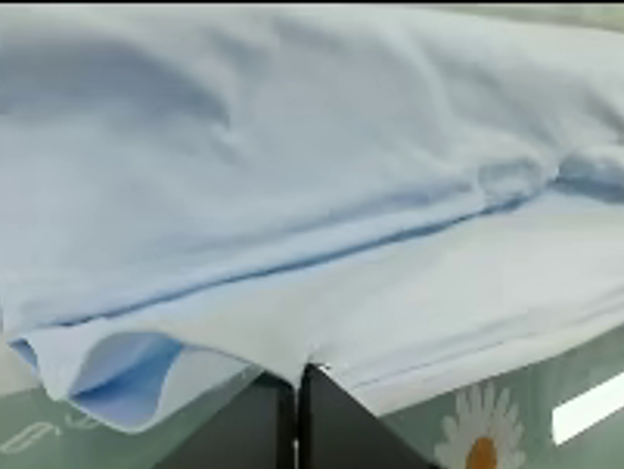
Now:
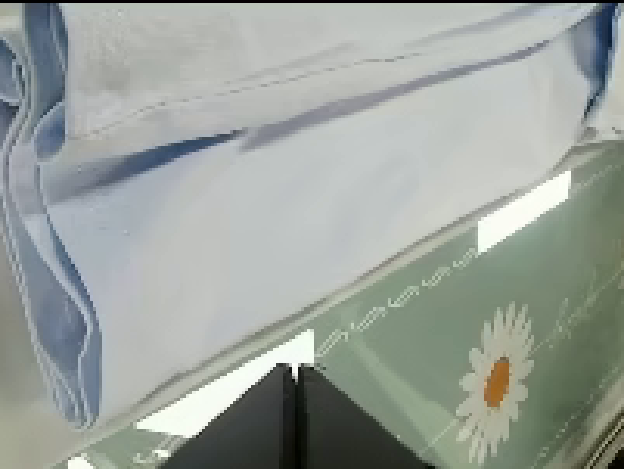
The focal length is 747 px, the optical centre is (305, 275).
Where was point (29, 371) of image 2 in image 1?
out of view
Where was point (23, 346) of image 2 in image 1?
out of view
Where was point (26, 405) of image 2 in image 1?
out of view
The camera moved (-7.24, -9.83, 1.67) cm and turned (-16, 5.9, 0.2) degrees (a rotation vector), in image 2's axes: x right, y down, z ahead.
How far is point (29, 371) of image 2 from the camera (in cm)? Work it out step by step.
Match in image 1: out of view, so can't triangulate
Estimated depth ≈ 25.4 cm
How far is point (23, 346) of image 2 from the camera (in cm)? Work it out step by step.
Match in image 1: out of view, so can't triangulate
Estimated depth ≈ 25.0 cm
